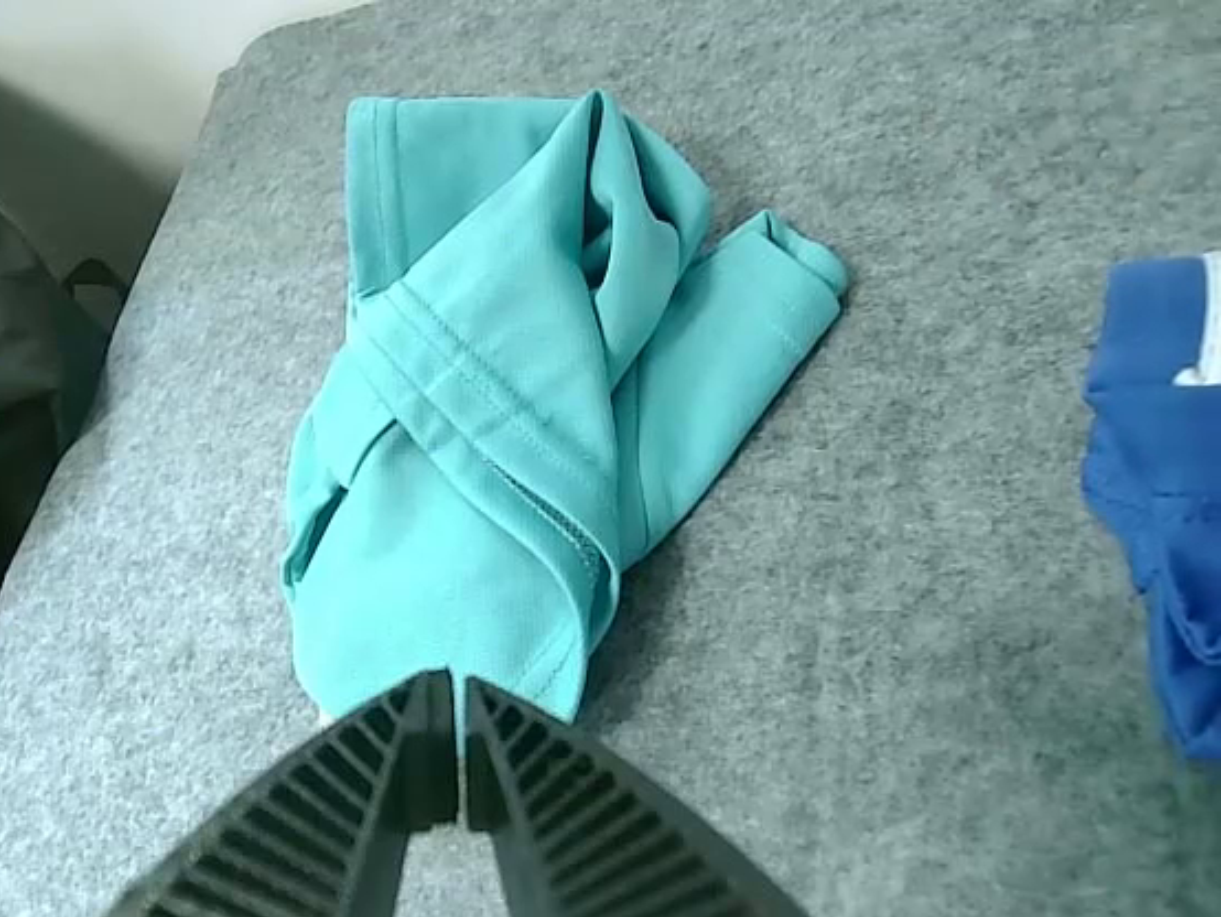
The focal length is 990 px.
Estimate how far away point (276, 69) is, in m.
0.523
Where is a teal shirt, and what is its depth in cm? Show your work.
Position in the image: (538, 397)
Endpoints: (293, 665), (648, 128)
Size in pixels = sqrt((648 - 293)^2 + (665 - 128)^2) = 644 px
Physical size: about 18.4 cm
Depth = focal length * physical size / size in pixels = 990 * 18.4 / 644 = 28.3 cm
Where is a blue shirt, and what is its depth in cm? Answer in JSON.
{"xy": [1155, 508], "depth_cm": 17.8}
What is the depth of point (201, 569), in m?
0.376
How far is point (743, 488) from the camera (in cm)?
26.1
